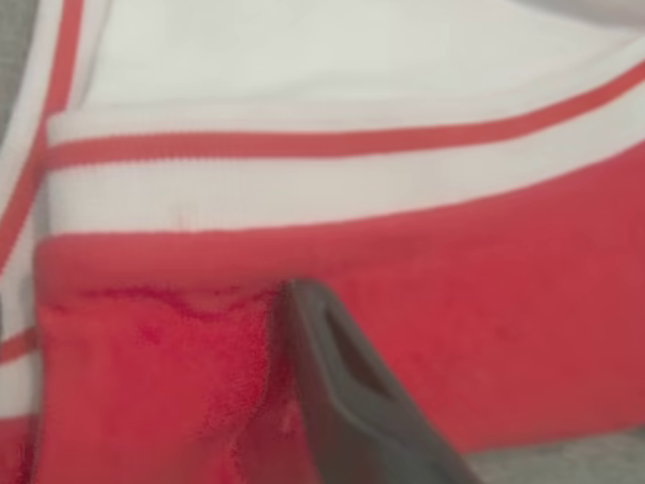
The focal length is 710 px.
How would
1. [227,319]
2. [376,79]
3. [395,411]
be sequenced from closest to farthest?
[395,411] → [227,319] → [376,79]

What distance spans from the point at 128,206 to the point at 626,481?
0.343ft

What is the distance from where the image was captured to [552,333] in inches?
5.37

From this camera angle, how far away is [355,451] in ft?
0.270

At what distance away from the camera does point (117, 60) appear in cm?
12.2

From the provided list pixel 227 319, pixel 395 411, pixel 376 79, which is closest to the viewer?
pixel 395 411

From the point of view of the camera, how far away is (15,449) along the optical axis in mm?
92

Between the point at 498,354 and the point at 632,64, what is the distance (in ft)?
0.252

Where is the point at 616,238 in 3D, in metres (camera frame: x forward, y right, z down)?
(0.150, 0.055, -0.001)

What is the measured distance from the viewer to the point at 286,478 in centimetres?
11.0

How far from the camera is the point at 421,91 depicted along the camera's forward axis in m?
0.147

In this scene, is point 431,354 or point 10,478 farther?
point 431,354

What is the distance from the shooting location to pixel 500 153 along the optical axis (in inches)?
5.67

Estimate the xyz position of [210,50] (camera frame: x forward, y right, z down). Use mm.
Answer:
(131, -21, -35)

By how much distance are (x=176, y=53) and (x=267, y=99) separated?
0.061 feet

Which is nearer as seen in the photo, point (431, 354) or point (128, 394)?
point (128, 394)

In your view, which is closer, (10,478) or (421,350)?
(10,478)

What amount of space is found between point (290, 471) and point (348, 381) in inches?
1.16

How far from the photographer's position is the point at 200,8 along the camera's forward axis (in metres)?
0.134

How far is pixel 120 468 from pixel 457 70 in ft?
0.340

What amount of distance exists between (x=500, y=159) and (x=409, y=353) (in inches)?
1.71

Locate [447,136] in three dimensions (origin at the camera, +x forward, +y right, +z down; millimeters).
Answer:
(139, 22, -19)

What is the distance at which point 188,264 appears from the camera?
0.105 m
